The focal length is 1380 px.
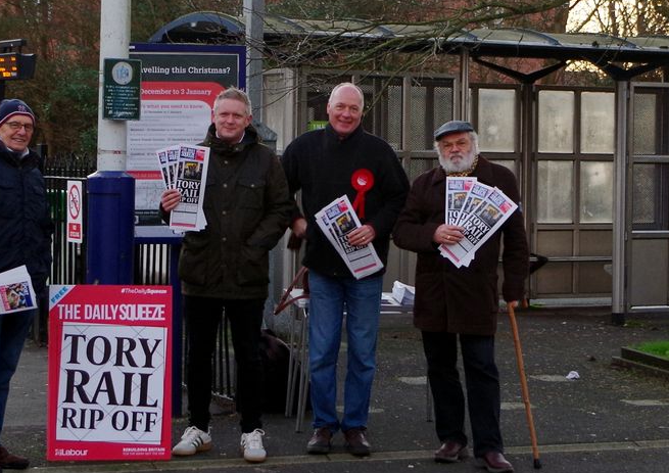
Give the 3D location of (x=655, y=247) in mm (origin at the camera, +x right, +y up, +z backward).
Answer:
(3240, -110, -14080)

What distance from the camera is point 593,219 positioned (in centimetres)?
1547

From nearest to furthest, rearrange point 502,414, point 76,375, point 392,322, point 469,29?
point 76,375, point 502,414, point 469,29, point 392,322

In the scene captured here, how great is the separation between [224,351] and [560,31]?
24.0ft

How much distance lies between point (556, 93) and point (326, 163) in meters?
7.72

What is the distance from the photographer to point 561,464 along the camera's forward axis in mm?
7921

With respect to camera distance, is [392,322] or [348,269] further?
[392,322]

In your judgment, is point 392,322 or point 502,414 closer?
point 502,414

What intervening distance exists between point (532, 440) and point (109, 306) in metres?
2.50

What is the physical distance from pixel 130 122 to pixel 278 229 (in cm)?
170

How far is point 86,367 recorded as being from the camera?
24.8ft

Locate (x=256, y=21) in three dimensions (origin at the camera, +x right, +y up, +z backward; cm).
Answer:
(-67, 185, -1178)

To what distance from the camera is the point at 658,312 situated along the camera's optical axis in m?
14.2

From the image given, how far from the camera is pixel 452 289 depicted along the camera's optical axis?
7.54m

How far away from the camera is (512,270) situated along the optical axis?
24.8ft

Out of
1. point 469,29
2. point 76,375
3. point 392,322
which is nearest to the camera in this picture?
point 76,375

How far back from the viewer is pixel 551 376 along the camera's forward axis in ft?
35.7

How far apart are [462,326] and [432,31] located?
3809 mm

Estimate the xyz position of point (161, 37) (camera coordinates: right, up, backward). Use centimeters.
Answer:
(-148, 170, -1167)

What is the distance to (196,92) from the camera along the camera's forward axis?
9.02 meters

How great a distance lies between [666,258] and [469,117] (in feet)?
8.04

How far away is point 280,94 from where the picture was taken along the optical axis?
12.7 metres
